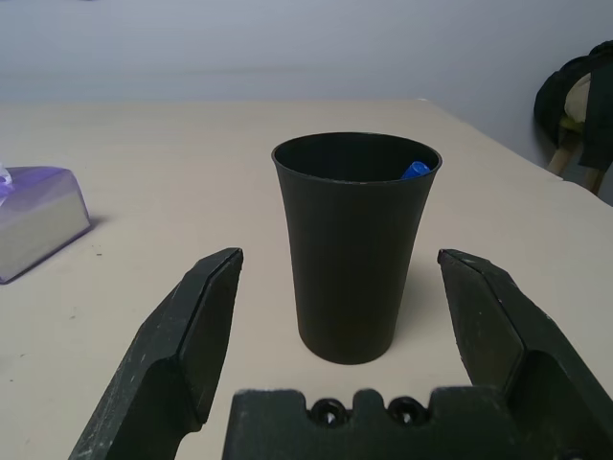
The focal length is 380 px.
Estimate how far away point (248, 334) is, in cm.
24.4
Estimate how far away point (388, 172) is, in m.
0.224
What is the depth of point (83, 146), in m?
0.638
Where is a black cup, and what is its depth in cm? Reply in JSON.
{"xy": [356, 241], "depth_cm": 18.0}
